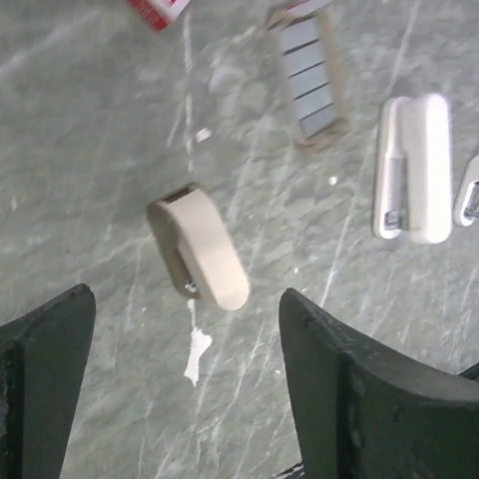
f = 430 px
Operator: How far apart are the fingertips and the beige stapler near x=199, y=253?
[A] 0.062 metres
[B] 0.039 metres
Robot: [A] 0.062 metres
